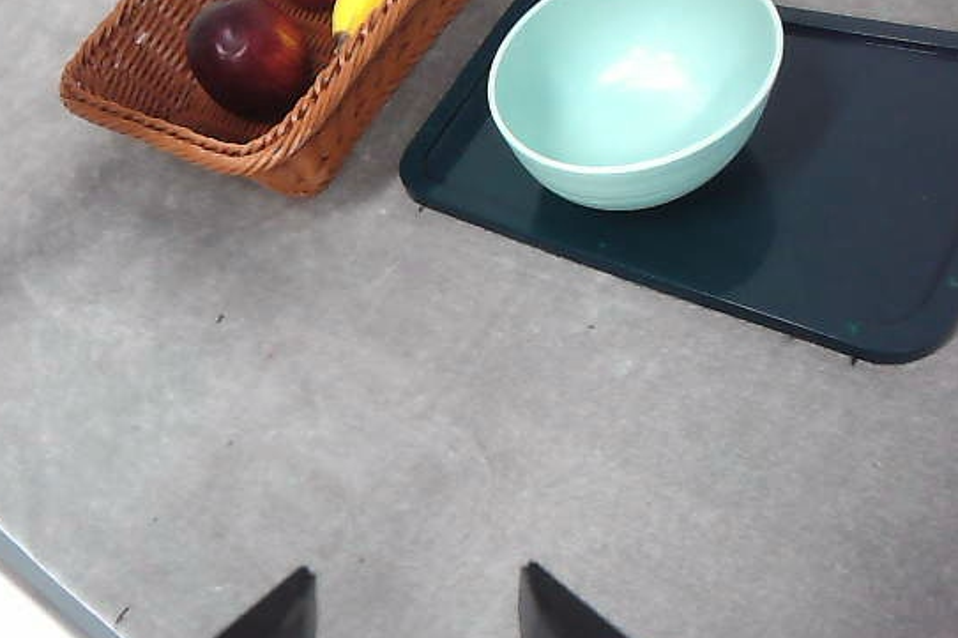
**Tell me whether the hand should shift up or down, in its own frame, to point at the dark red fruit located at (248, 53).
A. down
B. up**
B.

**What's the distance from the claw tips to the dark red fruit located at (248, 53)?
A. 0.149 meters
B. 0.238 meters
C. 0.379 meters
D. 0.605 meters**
C.

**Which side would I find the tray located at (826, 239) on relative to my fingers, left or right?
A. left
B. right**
B.

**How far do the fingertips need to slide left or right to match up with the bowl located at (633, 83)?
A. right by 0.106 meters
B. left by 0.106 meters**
A.

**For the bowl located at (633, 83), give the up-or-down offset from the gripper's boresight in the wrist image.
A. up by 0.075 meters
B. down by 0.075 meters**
A.

